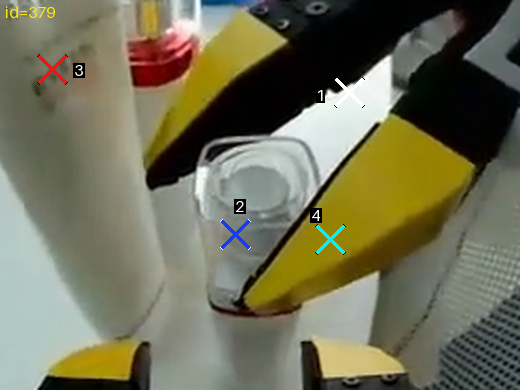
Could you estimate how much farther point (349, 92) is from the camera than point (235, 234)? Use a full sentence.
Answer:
The range offset of point (349, 92) beyond point (235, 234) is 278 millimeters.
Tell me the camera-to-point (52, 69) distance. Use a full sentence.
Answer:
The estimated depth of point (52, 69) from the camera is 73 millimeters.
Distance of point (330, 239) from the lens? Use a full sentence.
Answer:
Relative to the camera, point (330, 239) sits at a depth of 71 millimeters.
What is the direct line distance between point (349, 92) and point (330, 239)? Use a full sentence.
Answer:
The vector from point (349, 92) to point (330, 239) has a length of 322 millimeters.
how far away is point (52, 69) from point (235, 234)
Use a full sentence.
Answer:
The straight-line distance between point (235, 234) and point (52, 69) is 54 millimeters.
